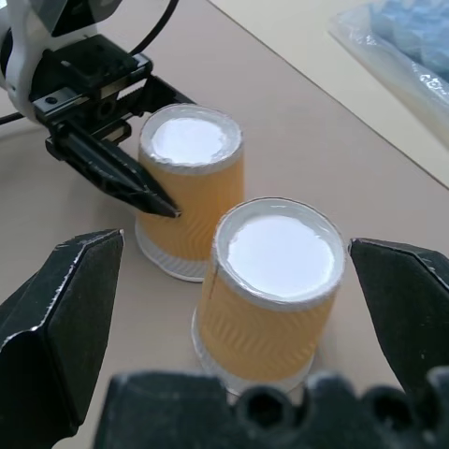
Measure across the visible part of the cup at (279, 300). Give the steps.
Actual span ≈ 5.6 cm
Opposite edges: (204, 280), (329, 314)
Span in the image = √((329 − 204)² + (314 − 280)²) = 130 px
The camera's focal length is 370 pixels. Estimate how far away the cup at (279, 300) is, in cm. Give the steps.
Distance from the camera = focal length × actual span ÷ span in the image = 370 × 5.6 ÷ 130 = 15.9 cm
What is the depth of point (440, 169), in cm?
30.9
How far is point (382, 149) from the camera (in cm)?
32.8
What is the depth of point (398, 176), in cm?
30.6
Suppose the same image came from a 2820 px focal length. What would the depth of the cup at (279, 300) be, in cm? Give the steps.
Distance from the camera = focal length × actual span ÷ span in the image = 2820 × 5.6 ÷ 130 = 121.5 cm
